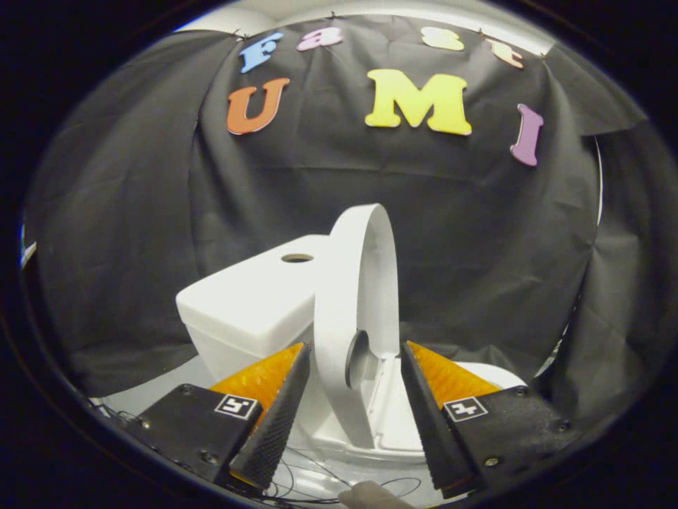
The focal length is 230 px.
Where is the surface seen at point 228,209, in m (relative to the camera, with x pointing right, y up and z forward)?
(-0.551, 0.253, 1.011)

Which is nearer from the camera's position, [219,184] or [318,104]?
[318,104]

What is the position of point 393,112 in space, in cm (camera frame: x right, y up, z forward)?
(18.6, 62.1, 67.8)

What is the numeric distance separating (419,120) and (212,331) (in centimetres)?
91.3

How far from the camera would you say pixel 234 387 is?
85mm

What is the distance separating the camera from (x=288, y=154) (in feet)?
2.839

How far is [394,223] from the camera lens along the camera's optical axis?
2.883 feet

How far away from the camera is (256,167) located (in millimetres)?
920

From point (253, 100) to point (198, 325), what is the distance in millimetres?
1136

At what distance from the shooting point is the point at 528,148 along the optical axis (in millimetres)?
555

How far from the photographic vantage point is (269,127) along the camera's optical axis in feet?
2.745

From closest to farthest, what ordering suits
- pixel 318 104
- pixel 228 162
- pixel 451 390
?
pixel 451 390
pixel 318 104
pixel 228 162

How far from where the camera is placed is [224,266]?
1116 millimetres

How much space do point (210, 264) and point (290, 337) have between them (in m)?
1.168

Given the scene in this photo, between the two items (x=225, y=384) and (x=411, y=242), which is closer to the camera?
(x=225, y=384)

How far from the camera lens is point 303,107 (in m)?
0.771

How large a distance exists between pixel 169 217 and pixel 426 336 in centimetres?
151.0
